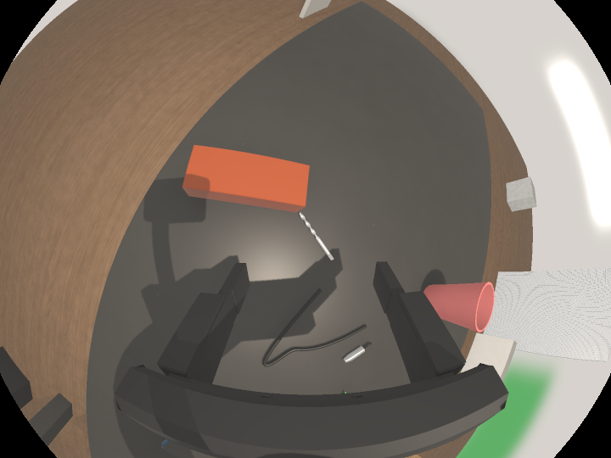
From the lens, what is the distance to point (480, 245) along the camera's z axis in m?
0.354

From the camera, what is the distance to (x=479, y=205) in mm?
368

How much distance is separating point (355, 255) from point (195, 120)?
3.162 feet

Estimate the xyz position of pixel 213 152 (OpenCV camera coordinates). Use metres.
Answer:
(-0.084, -0.070, 0.170)

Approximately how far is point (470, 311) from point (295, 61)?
41.7cm

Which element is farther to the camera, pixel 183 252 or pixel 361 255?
pixel 361 255

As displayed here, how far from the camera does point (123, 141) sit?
671mm

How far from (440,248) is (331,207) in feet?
0.693

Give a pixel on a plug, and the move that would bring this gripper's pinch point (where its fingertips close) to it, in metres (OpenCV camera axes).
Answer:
(355, 353), offset (0.056, 0.112, 0.048)

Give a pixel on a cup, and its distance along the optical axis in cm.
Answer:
(463, 304), 19.5 cm

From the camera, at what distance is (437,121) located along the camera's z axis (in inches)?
13.70

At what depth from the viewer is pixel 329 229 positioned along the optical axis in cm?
23.4

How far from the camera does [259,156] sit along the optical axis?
184 millimetres

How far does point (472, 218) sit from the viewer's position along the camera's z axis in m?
0.348

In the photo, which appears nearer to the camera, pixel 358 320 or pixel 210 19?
pixel 358 320

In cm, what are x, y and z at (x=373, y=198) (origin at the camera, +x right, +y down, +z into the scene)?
(8.8, -4.0, 26.0)

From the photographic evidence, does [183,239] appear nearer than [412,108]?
Yes

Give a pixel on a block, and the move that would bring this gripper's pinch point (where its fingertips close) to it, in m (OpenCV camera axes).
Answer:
(246, 179), offset (-0.057, -0.083, 0.006)

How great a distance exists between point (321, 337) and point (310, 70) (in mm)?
365

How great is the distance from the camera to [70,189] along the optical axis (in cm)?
54.8
